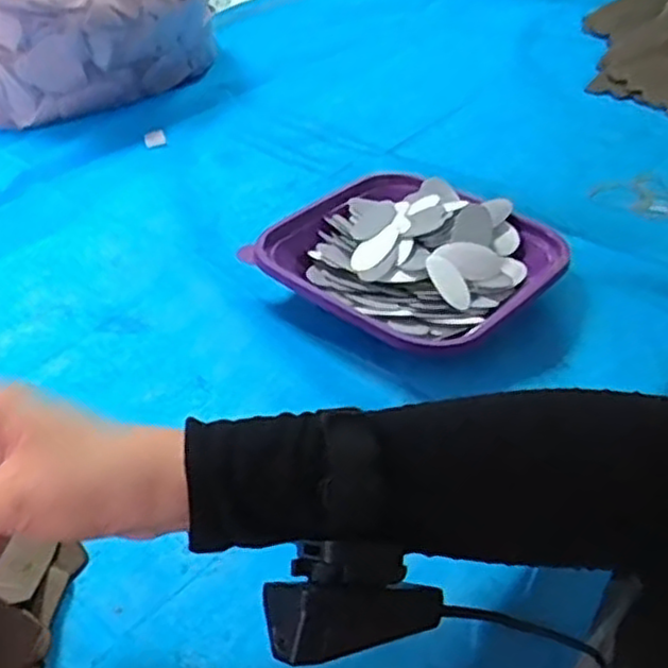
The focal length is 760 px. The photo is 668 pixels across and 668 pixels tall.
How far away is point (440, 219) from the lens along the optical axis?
0.570 meters

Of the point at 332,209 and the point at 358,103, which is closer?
the point at 332,209

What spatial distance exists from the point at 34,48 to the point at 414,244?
0.429 meters

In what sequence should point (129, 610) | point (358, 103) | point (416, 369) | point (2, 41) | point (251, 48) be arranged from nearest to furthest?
point (129, 610) → point (416, 369) → point (2, 41) → point (358, 103) → point (251, 48)

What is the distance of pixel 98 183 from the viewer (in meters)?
0.668

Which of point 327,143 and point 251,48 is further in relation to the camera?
point 251,48

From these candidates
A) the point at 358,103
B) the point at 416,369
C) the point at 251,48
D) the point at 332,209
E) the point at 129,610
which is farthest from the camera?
the point at 251,48

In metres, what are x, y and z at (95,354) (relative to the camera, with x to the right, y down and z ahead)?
(-0.166, 0.014, 0.510)

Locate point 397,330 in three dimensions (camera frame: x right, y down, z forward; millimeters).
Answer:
(42, -2, 516)

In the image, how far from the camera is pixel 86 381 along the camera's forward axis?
49.0 centimetres

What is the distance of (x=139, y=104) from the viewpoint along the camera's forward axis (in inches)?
32.05

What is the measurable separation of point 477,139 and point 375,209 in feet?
0.770

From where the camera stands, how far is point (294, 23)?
0.994 meters

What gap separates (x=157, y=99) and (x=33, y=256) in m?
0.308

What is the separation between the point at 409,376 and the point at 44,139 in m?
0.460

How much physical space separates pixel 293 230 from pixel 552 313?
0.194 m

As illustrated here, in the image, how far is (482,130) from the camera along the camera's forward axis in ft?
2.623

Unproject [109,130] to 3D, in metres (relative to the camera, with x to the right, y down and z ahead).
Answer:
(-0.225, -0.204, 0.751)

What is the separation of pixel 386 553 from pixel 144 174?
47.9 centimetres

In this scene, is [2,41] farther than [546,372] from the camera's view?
Yes

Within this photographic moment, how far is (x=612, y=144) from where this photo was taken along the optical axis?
30.62 inches

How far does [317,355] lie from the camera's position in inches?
20.33

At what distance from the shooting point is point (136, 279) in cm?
56.7
